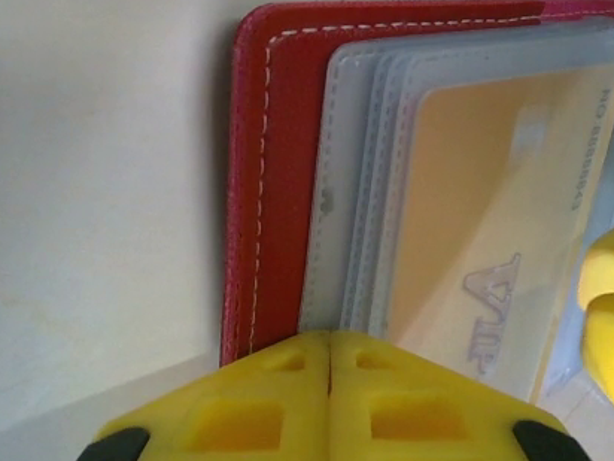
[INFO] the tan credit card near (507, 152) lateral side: Right.
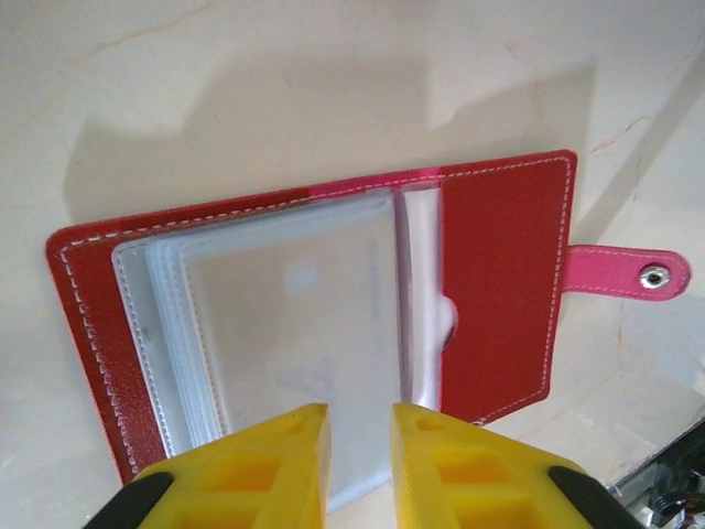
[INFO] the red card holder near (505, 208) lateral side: Right.
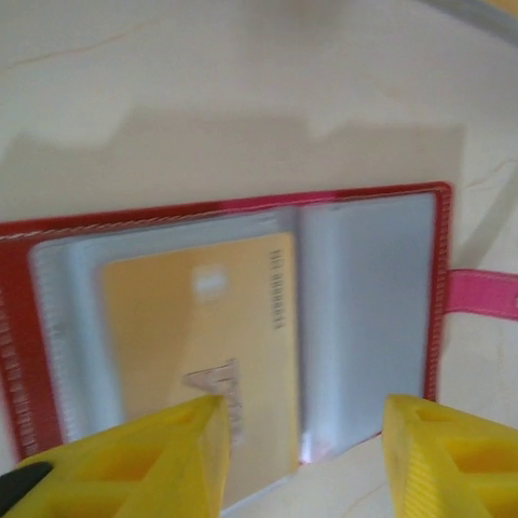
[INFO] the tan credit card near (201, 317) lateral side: Left.
